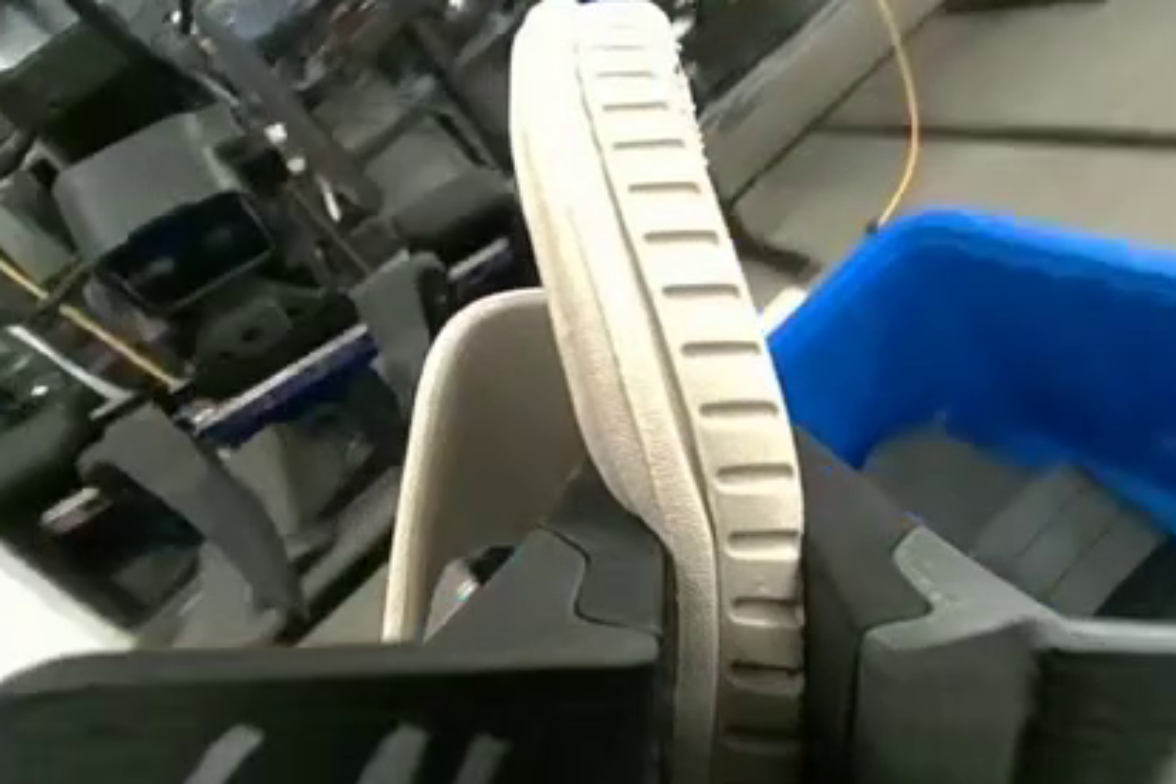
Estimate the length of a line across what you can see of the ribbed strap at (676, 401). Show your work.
Physical span: about 1.9 cm
Edge pixels: (579, 426), (775, 377)
Apparent span = sqrt((775 - 579)^2 + (426 - 377)^2) = 202 px
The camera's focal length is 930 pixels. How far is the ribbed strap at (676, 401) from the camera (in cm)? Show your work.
Distance from the camera = focal length * physical span / apparent span = 930 * 1.9 / 202 = 8.7 cm
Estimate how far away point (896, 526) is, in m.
0.077
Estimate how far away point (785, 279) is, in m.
2.969
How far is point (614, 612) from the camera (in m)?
0.063
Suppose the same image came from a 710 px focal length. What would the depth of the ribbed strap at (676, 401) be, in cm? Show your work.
Distance from the camera = focal length * physical span / apparent span = 710 * 1.9 / 202 = 6.7 cm
